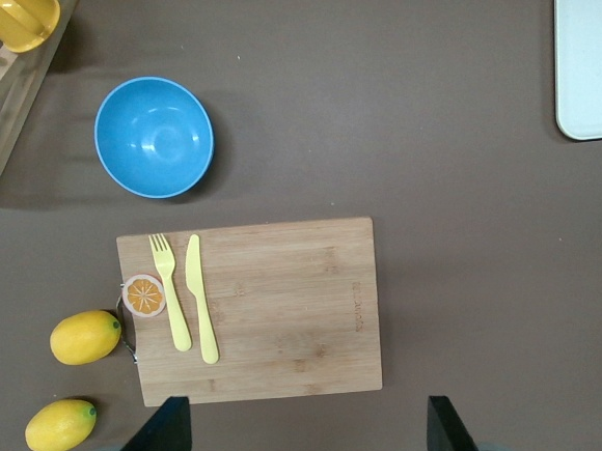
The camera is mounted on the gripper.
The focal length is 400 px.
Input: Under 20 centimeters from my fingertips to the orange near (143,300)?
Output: No.
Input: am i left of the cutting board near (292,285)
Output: No.
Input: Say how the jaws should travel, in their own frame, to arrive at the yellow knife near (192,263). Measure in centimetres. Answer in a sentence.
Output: In gripper coordinates, the offset from the fingertips to the yellow knife is 17.5 centimeters left, 1.7 centimeters up and 35.7 centimeters forward.
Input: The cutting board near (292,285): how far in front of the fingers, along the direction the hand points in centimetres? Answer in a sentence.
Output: For the fingertips to be even with the cutting board near (292,285), the arm must advance 36.2 centimeters.
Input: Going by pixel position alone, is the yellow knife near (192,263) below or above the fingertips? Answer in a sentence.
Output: The yellow knife near (192,263) appears above the fingertips in the picture.
